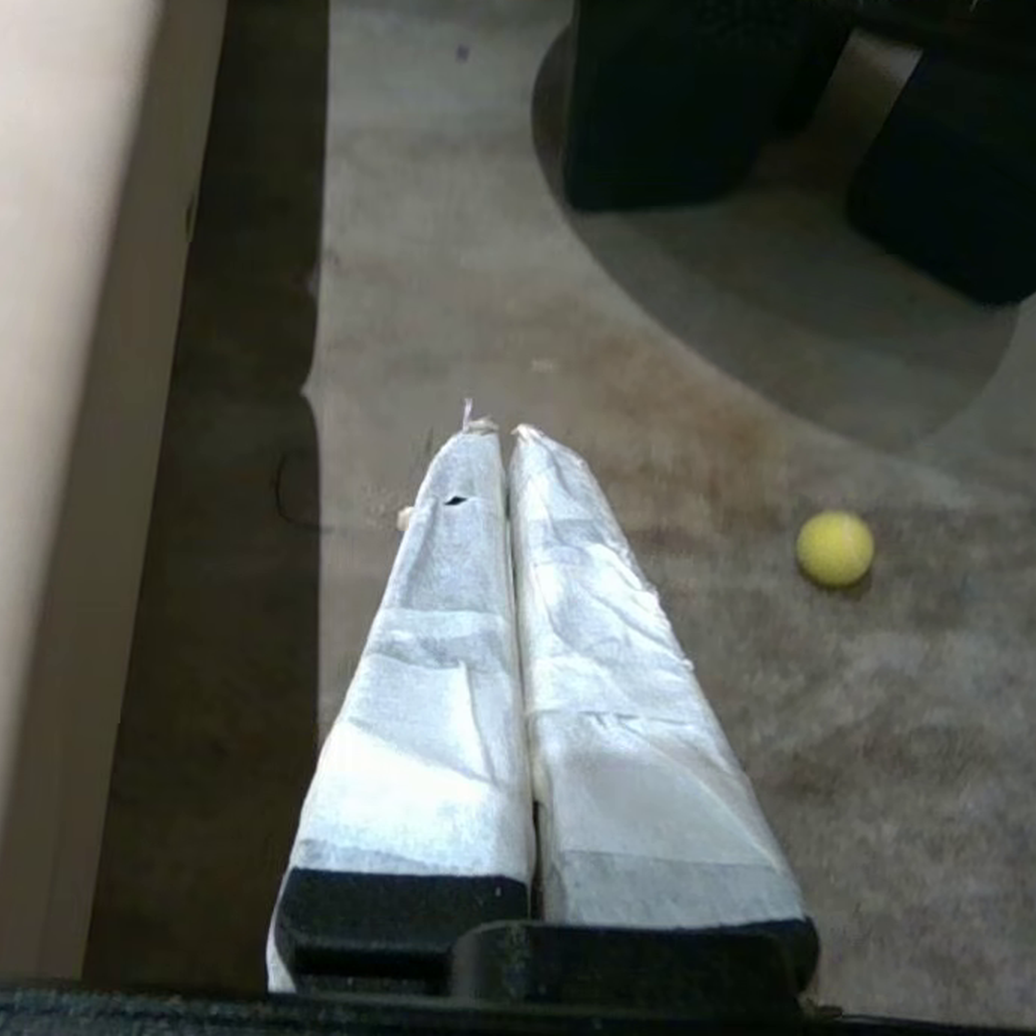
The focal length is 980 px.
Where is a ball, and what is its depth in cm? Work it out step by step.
Location: (835, 548)
Edges: (835, 510), (835, 590)
Apparent size = 590 − 510 = 80 px
Actual size ≈ 7.2 cm
Distance = focal length × actual size / apparent size = 980 × 7.2 / 80 = 88.2 cm
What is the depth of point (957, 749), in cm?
82.6
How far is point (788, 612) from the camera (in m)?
0.89
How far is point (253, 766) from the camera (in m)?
0.76
